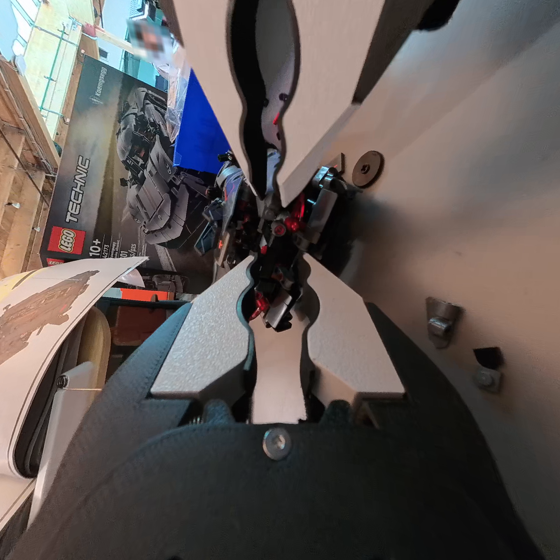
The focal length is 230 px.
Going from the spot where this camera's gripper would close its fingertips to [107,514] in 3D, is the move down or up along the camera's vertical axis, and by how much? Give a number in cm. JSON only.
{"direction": "down", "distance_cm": 5.6}

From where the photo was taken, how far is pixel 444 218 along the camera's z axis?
0.382 feet

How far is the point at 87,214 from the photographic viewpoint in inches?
15.10

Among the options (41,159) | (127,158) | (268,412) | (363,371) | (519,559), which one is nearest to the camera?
(519,559)

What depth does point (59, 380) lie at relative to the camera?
218 mm

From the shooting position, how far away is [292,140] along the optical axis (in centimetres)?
8.8

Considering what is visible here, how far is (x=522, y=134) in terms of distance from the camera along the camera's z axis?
95 mm

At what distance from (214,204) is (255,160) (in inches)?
3.22

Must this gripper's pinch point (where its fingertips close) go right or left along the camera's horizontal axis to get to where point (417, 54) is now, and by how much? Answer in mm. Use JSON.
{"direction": "right", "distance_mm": 81}

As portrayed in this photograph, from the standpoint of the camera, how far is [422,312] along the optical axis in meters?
0.120

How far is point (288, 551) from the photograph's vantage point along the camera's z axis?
3.7cm

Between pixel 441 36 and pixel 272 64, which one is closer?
pixel 272 64

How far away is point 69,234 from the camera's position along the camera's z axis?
1.205 ft

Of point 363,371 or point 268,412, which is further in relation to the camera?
point 268,412

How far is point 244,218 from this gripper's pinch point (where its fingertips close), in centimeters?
3.6

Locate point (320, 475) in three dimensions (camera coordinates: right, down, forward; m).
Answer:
(0.008, 0.037, 0.045)

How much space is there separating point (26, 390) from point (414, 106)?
1.183 ft

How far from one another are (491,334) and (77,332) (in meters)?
0.328

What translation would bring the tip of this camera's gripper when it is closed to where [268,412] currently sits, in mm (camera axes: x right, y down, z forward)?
(-12, 150, 87)

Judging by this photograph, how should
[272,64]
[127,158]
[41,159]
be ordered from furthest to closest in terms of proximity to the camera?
[41,159], [127,158], [272,64]

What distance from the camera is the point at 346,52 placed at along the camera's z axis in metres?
0.063

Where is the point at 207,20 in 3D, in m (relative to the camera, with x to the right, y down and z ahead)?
(-0.022, -0.078, 0.071)

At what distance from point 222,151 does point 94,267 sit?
27.1 centimetres

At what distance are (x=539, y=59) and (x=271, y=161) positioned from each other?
12.6 centimetres

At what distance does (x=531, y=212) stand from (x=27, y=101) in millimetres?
6625

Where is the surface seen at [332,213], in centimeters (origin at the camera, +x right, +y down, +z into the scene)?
(3.4, -4.2, 15.1)

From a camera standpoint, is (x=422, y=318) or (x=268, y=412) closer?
(x=422, y=318)
